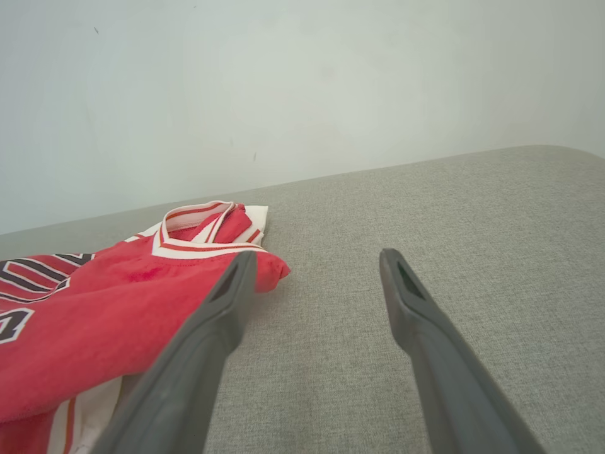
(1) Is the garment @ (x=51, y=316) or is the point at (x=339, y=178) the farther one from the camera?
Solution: Comparing the point at (x=339, y=178) and the garment @ (x=51, y=316), the more distant object is the point at (x=339, y=178).
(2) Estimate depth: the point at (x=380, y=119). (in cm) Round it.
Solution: Seen from the camera, the point at (x=380, y=119) lies at a depth of 55 cm.
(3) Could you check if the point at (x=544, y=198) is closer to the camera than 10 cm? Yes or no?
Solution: No
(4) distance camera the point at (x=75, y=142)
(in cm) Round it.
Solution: Relative to the camera, the point at (x=75, y=142) sits at a depth of 60 cm.
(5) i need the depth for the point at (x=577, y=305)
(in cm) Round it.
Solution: The point at (x=577, y=305) has a depth from the camera of 17 cm.
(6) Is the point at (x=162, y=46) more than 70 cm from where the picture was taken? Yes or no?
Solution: No
